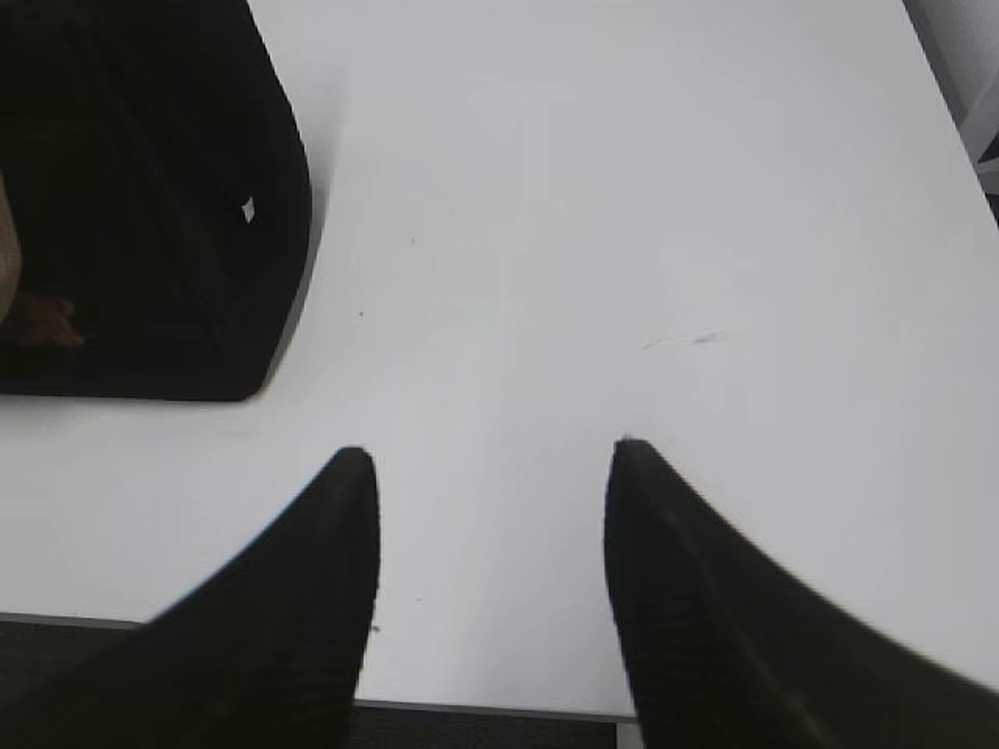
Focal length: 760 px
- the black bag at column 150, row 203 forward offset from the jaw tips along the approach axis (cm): 19.7
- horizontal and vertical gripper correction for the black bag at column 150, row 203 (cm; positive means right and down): (-12.9, -0.1)
